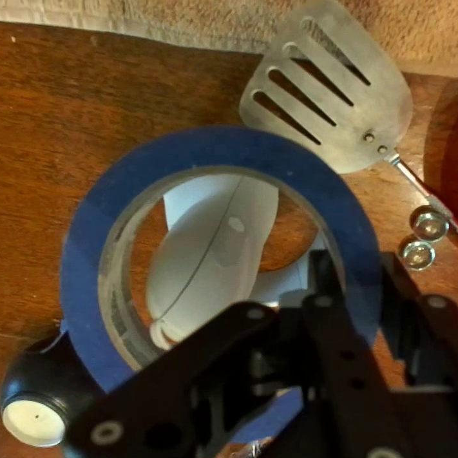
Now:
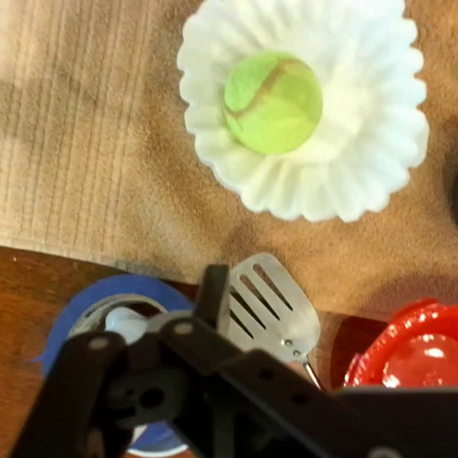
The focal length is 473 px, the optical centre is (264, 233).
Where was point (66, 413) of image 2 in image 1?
on the gripper
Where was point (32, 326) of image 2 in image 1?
[60, 130]
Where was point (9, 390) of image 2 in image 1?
[54, 209]
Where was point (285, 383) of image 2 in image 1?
on the gripper
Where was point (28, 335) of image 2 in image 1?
[58, 142]
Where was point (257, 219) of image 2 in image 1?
out of view
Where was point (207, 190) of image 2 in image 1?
out of view
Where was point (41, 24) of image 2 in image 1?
out of view
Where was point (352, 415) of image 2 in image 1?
on the gripper
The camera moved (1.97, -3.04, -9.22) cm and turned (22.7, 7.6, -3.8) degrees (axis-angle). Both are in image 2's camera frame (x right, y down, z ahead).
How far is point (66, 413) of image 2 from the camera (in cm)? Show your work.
Match in image 1: it moves with the camera, so can't triangulate
Depth by eye ≈ 8.7 cm
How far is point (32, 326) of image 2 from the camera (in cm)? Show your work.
Match in image 1: (60, 130)
Lens distortion: small
Corrected for the turn = (60, 130) rotated by (-22.7, -7.6, 3.8) degrees = (-15, 303)
Disparity in x = -15 − 32 = -47 px
Pixels from centre = -15 − 264 = -279 px
Depth = (focal length × move right − pixels from centre × move ahead) / disparity = (473 × 1.97 − (-279) × (-9.22)) / (-47) = (931.81 − 2572.38) / (-47) = -1640.57 / (-47) = 34.9 cm
